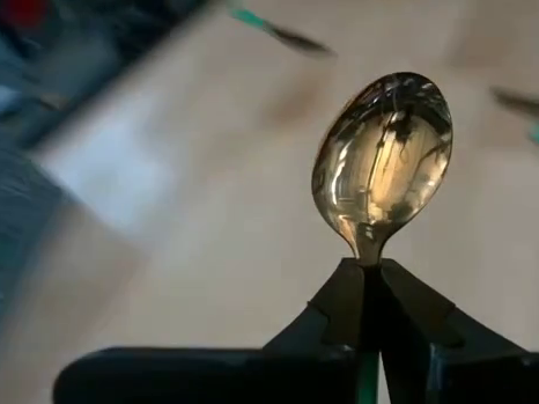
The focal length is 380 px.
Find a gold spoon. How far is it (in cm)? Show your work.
Location: (384, 162)
Opposite edges: (327, 222), (440, 92)
Size in pixels = √((440 - 327)² + (222 - 92)²) = 172 px
Actual size ≈ 5.0 cm
Depth = focal length × actual size / size in pixels = 380 × 5.0 / 172 = 11.0 cm
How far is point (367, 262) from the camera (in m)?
0.102
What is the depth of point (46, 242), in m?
0.299
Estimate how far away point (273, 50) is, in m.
0.428
